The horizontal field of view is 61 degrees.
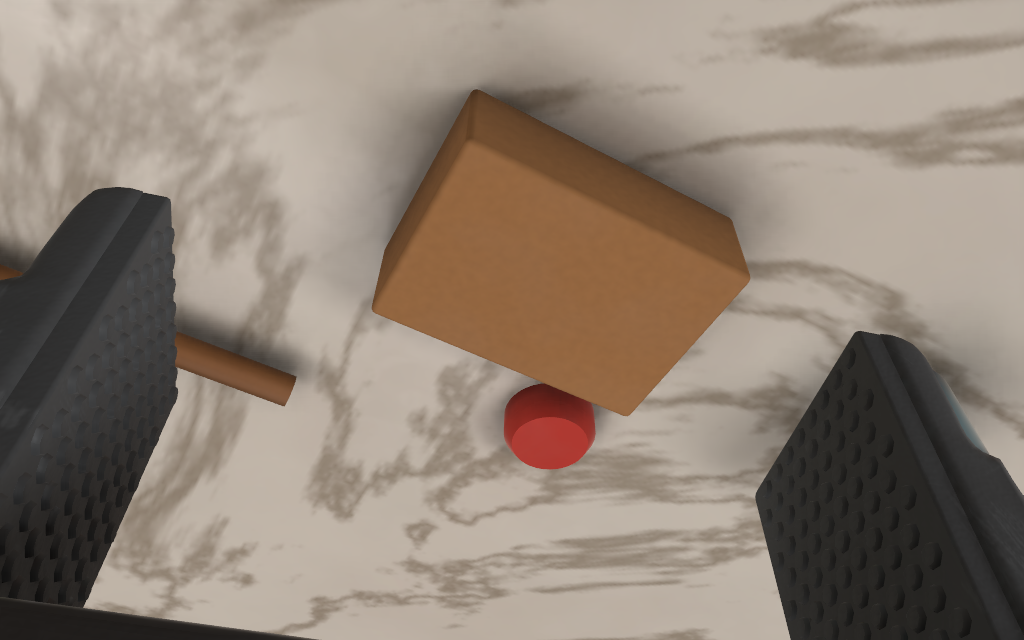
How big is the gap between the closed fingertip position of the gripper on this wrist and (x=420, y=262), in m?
0.253

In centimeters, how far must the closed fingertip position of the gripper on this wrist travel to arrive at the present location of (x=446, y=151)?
25.9

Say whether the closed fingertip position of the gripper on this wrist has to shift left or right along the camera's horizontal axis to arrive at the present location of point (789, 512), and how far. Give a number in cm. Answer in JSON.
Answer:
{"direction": "right", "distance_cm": 4.4}

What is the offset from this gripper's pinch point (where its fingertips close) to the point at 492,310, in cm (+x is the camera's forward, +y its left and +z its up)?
(26.4, 0.7, 1.1)

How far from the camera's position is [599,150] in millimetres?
400

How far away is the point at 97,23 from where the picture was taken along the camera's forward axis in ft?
1.202

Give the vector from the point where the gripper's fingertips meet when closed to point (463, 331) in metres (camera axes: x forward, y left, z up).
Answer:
(0.273, 0.021, 0.001)

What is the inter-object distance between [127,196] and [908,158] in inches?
14.71

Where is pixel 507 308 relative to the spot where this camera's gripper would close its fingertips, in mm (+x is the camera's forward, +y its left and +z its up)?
(264, 1, 12)

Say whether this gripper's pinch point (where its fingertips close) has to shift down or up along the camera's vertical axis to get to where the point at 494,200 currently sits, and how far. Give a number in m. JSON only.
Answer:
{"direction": "up", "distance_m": 0.056}

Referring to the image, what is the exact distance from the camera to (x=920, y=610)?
0.099 metres

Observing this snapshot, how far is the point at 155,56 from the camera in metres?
0.375

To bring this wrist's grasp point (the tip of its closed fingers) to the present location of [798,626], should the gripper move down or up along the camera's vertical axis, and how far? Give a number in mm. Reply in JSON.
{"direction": "down", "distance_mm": 37}

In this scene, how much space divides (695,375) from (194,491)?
0.320 m

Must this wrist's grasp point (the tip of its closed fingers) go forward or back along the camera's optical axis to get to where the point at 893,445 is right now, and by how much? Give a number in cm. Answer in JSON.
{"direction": "back", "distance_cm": 2.0}

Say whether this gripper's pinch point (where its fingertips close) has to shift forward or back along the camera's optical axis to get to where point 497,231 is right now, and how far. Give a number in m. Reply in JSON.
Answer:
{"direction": "forward", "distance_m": 0.238}

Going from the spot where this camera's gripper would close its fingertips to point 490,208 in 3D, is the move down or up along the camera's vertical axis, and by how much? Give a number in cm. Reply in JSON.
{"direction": "up", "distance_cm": 5.3}

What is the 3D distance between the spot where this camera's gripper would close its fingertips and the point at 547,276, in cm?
25.4

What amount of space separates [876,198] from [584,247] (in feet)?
0.488

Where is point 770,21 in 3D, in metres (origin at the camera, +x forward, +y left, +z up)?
(0.361, -0.106, 0.123)
